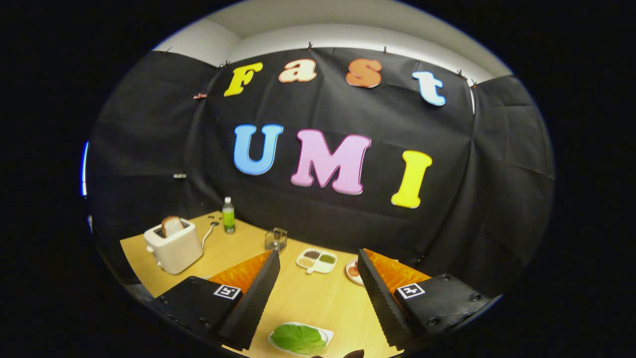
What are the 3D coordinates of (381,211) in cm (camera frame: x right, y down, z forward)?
(27.4, 13.7, 71.8)

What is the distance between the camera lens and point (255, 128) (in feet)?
2.594

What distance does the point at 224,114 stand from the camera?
0.833m

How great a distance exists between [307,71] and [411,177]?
844mm

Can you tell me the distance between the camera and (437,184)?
2.132ft

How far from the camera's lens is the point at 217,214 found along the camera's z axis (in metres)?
0.901

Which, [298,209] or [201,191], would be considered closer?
[298,209]

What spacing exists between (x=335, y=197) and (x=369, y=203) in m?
0.159

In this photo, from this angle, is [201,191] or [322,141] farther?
[201,191]

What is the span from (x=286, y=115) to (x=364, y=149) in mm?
436

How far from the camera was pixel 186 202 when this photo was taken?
924mm

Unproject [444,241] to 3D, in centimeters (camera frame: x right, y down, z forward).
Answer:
(65.2, 34.6, 64.1)

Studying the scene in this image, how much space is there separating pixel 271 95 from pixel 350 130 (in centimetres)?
51.0

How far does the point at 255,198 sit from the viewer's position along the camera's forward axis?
851 mm

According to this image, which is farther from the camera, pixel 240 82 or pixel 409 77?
pixel 240 82

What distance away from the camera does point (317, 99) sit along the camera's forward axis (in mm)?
702

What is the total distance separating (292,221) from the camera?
81.5 centimetres
